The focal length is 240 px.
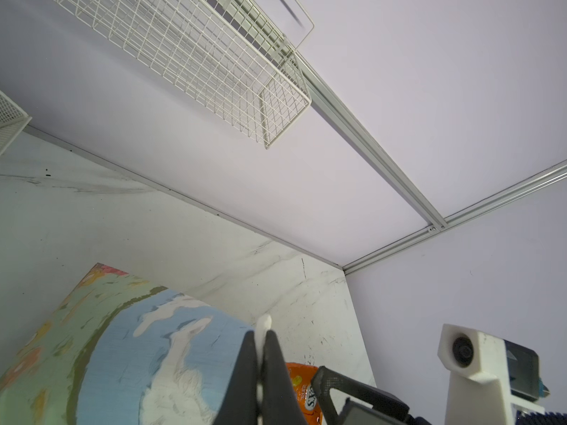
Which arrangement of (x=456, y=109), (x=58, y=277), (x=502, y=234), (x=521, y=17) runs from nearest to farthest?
1. (x=58, y=277)
2. (x=521, y=17)
3. (x=456, y=109)
4. (x=502, y=234)

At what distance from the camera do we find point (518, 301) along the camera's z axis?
725 mm

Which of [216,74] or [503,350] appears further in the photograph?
[216,74]

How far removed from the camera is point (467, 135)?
59.9 cm

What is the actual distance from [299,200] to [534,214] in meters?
0.68

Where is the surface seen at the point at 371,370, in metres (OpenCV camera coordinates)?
(0.291, 0.498, 0.840)

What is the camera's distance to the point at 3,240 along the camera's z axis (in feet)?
1.00

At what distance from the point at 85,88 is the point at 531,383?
63.4 cm

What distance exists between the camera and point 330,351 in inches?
28.62

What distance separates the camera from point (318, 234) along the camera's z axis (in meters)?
0.85

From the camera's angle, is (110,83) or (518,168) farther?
(518,168)

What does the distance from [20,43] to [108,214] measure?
27.5cm

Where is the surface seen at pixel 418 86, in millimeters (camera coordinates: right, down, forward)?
(257, -228, 483)

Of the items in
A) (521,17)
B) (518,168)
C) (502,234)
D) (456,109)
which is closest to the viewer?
(521,17)

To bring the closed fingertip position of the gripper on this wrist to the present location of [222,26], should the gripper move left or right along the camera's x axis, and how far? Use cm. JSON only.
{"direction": "left", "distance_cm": 8.1}

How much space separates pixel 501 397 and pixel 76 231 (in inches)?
21.43

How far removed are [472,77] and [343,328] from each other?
0.72 metres

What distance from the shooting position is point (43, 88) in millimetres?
372

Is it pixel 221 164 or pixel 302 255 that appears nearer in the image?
pixel 221 164

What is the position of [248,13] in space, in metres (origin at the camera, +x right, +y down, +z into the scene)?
(-0.051, -0.264, 0.332)

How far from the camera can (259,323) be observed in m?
0.10

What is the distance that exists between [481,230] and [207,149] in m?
0.88

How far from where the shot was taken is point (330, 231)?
2.773 ft

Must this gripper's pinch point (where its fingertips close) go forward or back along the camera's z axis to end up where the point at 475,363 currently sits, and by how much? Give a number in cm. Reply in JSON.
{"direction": "forward", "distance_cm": 8.8}

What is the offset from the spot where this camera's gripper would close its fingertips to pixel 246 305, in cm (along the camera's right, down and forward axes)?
(-8.2, 16.0, 48.1)

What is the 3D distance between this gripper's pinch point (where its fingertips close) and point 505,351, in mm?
188

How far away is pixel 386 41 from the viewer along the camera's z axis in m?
0.41
